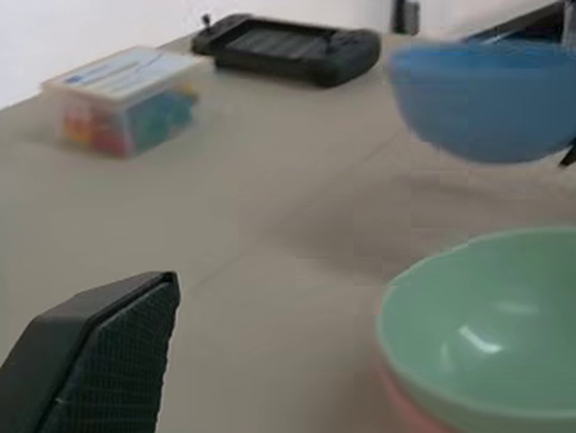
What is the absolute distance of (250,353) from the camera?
37.7cm

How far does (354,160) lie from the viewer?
0.567 meters

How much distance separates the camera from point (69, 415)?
6.8 cm

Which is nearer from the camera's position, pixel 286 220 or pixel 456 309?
pixel 456 309

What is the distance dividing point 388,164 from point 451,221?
103mm

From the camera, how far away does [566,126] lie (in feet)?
1.297

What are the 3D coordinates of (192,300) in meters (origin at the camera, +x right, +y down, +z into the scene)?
(-0.055, 0.050, 0.428)

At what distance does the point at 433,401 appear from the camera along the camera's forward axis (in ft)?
0.777

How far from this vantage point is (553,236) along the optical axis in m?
0.318

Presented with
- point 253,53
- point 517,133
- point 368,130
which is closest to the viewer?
point 517,133

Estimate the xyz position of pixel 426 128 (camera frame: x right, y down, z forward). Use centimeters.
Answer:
(8.5, -5.4, 42.9)

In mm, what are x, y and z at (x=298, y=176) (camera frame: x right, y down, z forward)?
(10, -30, 553)

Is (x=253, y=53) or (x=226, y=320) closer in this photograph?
(x=226, y=320)

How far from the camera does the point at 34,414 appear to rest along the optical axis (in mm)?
66

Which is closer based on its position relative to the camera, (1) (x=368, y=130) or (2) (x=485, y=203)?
(2) (x=485, y=203)

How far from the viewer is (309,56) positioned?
714 millimetres

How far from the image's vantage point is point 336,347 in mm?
371

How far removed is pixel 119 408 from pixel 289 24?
74.5 centimetres

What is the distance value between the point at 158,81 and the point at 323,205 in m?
0.213

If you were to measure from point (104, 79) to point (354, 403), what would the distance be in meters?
0.416

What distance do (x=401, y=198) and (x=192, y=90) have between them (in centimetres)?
26.1

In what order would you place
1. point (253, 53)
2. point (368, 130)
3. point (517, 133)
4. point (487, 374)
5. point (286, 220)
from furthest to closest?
1. point (253, 53)
2. point (368, 130)
3. point (286, 220)
4. point (517, 133)
5. point (487, 374)
